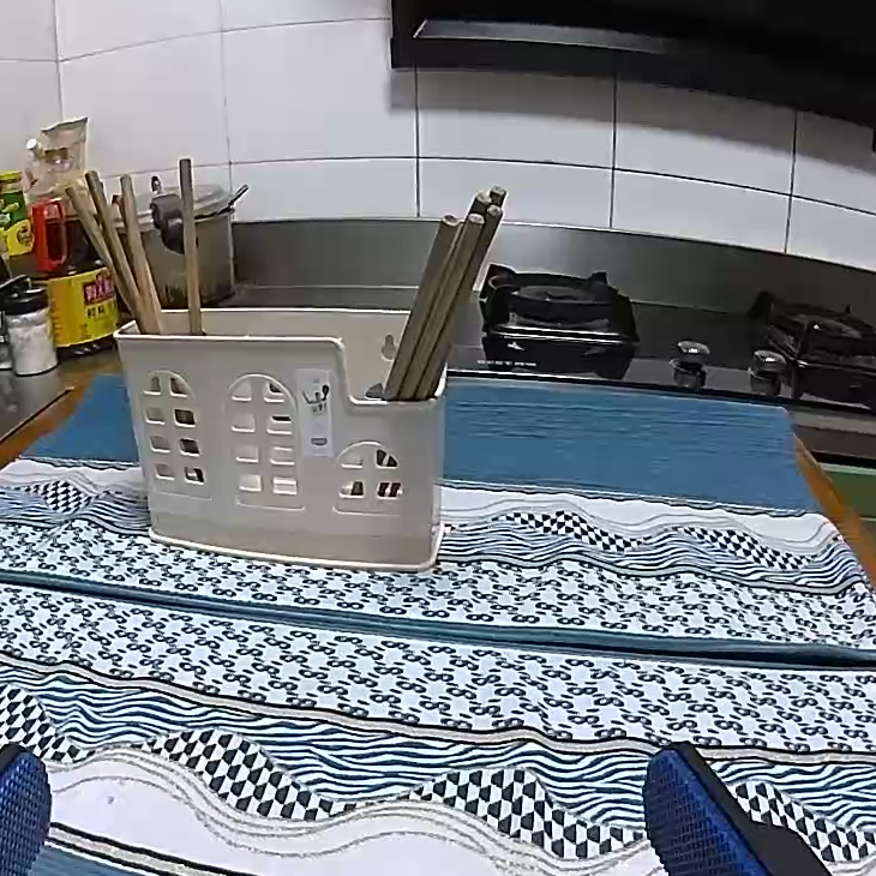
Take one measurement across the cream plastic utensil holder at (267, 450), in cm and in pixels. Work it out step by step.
True size ~ 15.4 cm
Opposite edges: (275, 557), (282, 310)
Size in the image = sqrt((282 - 275)**2 + (557 - 310)**2) = 247 px
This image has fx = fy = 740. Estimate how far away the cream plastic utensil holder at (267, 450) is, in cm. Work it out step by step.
Distance = focal length * true size / size in the image = 740 * 15.4 / 247 = 46.1 cm
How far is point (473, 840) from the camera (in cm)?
28.4
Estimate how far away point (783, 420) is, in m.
0.57
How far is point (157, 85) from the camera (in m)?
1.10
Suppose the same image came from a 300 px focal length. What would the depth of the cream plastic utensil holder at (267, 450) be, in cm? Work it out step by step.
Distance = focal length * true size / size in the image = 300 * 15.4 / 247 = 18.7 cm
